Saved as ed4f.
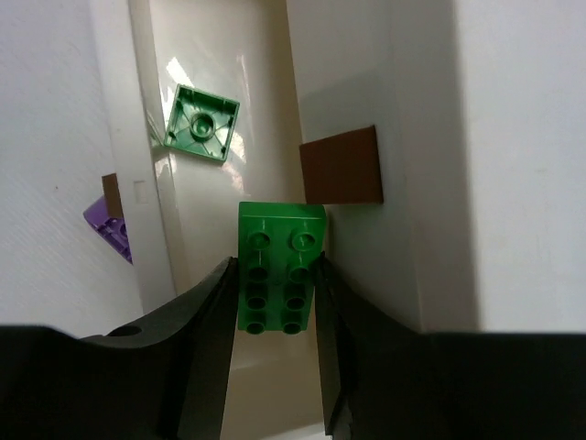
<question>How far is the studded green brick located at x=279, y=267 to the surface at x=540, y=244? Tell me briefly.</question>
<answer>Somewhere around 8.9 cm.</answer>
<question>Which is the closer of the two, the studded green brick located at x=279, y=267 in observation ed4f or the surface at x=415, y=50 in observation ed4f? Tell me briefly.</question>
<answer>Looks like the surface at x=415, y=50 in observation ed4f.</answer>
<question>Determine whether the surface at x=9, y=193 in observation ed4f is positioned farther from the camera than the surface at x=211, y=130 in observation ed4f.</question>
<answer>Yes.</answer>
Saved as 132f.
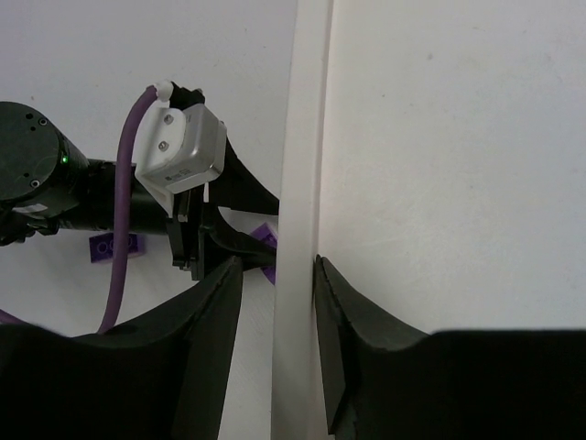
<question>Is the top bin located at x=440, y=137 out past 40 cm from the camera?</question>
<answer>No.</answer>
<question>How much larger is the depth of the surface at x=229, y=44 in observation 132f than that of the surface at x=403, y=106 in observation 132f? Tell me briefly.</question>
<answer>About 30.4 cm.</answer>
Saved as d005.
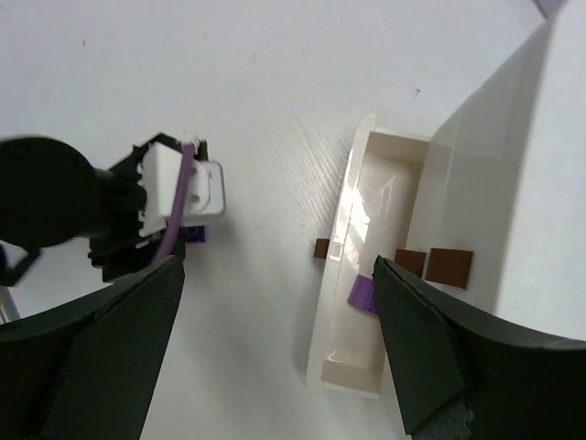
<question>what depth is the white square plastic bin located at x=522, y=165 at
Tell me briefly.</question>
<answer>About 15.3 cm from the camera.</answer>
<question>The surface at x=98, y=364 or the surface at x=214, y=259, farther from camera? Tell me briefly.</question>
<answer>The surface at x=214, y=259, I'd say.</answer>
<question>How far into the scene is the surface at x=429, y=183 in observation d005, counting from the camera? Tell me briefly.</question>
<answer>28.7 cm.</answer>
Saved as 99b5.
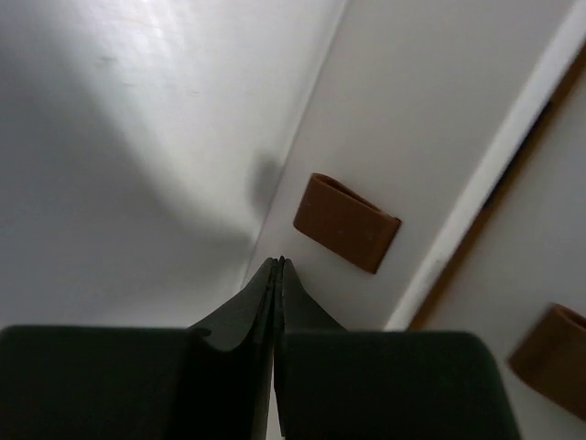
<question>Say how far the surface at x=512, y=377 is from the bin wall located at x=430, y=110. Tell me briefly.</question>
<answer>Just about 7.7 cm.</answer>
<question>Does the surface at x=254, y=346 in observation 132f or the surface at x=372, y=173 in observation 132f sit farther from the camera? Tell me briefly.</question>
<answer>That would be the surface at x=254, y=346 in observation 132f.</answer>
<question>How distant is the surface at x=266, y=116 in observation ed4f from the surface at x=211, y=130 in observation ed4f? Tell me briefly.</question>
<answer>Roughly 3.8 cm.</answer>
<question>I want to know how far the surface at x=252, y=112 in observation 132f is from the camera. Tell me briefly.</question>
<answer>Close to 43.2 cm.</answer>
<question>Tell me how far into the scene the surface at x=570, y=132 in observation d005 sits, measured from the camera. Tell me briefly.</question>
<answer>It's roughly 15.2 cm from the lens.</answer>
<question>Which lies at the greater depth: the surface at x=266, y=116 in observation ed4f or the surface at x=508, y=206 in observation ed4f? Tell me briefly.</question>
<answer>That would be the surface at x=266, y=116 in observation ed4f.</answer>
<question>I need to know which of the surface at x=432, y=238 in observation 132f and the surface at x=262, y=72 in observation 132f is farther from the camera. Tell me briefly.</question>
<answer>That would be the surface at x=262, y=72 in observation 132f.</answer>
